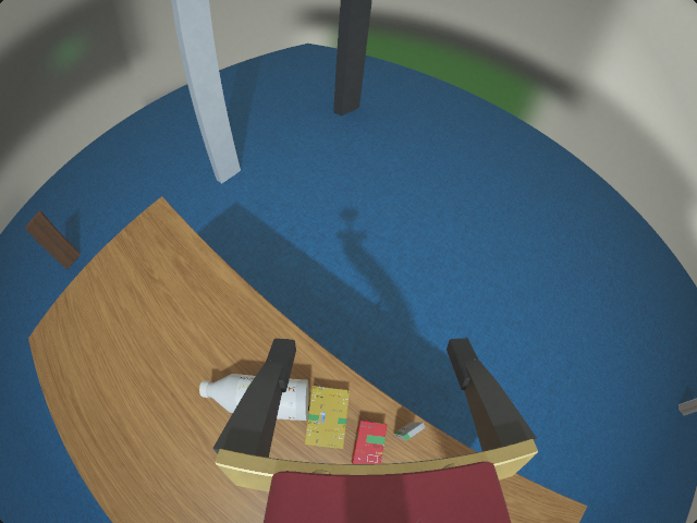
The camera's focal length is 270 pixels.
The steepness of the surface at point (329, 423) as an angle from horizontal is 0 degrees.
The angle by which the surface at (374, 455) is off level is 0 degrees.
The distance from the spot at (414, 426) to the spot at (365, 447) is 8.5 centimeters.
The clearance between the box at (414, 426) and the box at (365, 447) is 1.9 centimeters.
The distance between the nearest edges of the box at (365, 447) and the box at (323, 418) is 1.9 centimeters.
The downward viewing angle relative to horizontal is 58 degrees.
